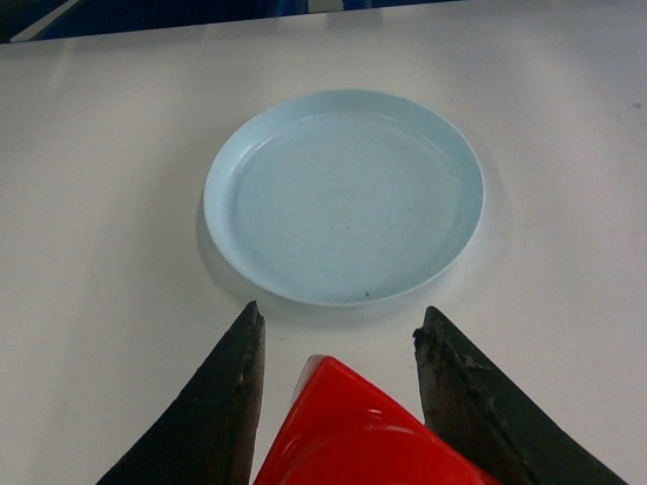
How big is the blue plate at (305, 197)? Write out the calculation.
Physical size ≈ 18.6 cm
Edges: (204, 197), (483, 197)
Size in pixels = 483 - 204 = 279 px
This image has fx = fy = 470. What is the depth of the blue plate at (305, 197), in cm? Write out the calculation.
Depth = focal length × physical size / size in pixels = 470 × 18.6 / 279 = 31.3 cm
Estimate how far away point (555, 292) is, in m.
0.277
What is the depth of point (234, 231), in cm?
32.0
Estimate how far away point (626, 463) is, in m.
0.223
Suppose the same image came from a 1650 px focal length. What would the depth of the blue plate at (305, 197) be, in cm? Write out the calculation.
Depth = focal length × physical size / size in pixels = 1650 × 18.6 / 279 = 110.0 cm
